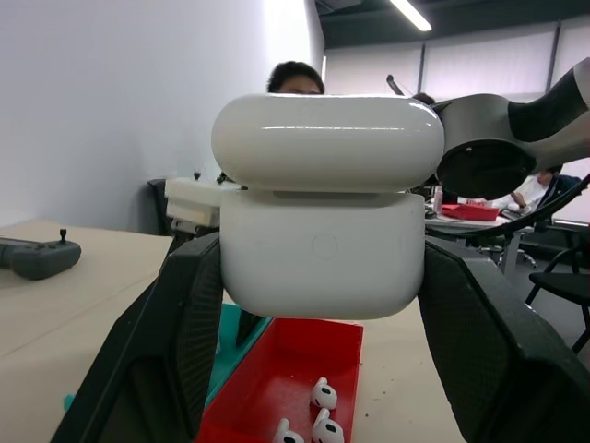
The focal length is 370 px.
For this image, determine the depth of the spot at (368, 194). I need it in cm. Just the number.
8.7
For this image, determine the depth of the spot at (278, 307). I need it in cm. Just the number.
8.7
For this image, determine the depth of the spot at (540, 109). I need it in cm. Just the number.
27.6
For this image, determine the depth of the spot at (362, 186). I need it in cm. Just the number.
8.1
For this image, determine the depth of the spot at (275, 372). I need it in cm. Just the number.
30.2
